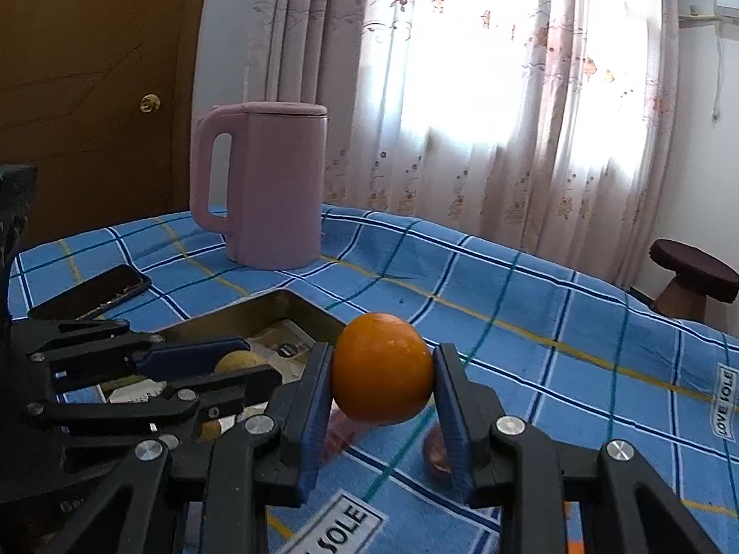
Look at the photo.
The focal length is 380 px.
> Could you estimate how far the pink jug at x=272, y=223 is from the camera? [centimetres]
46.7 centimetres
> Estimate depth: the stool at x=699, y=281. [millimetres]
1379 millimetres
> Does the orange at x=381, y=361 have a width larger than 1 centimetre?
yes
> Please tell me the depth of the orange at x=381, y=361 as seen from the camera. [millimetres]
107 millimetres
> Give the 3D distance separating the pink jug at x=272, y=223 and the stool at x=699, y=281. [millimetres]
1984 millimetres
